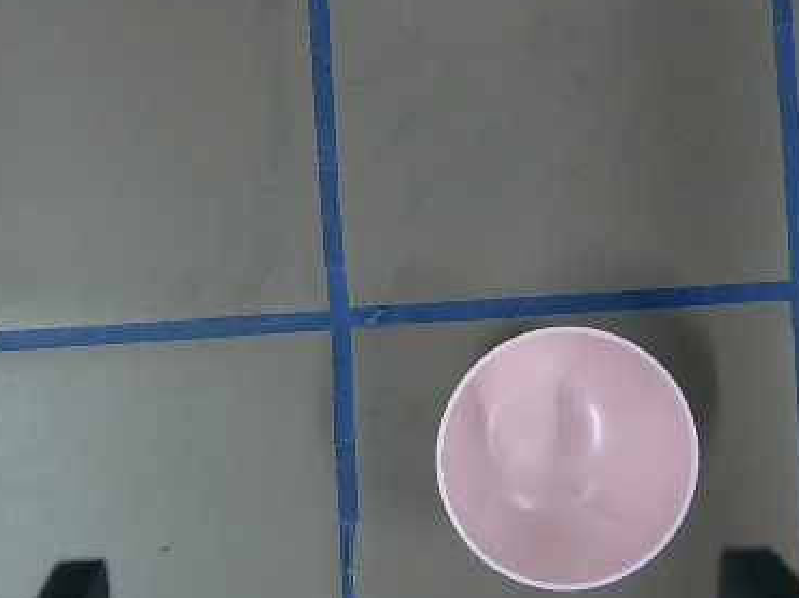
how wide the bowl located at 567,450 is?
12.4 cm
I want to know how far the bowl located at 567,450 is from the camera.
50.8 cm
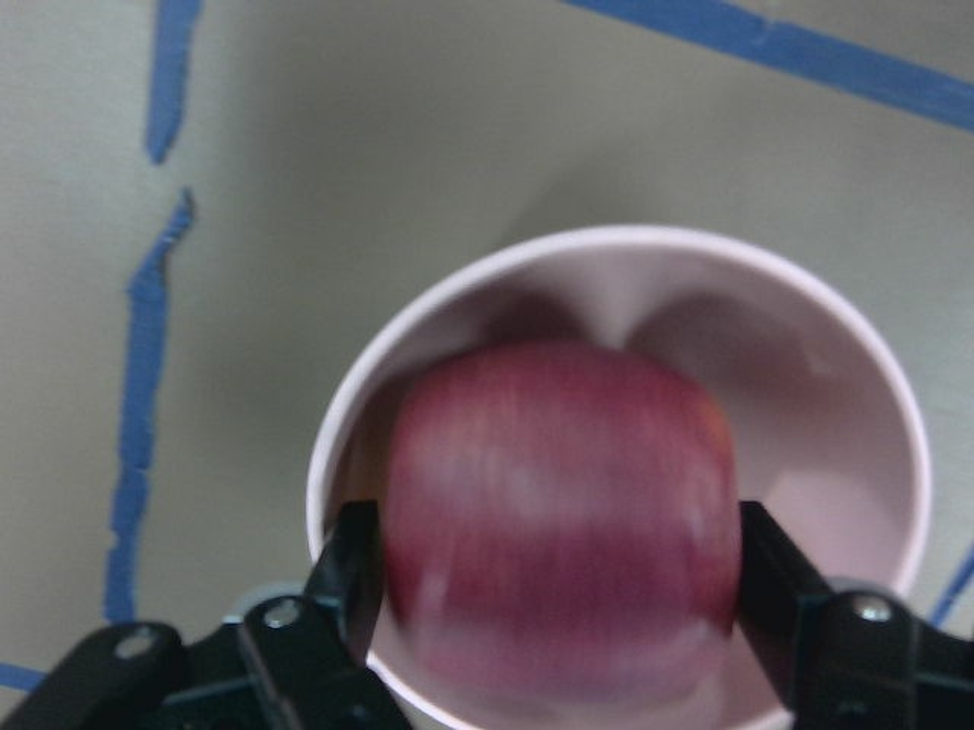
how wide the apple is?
6.6 cm
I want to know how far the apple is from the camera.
12.6 cm
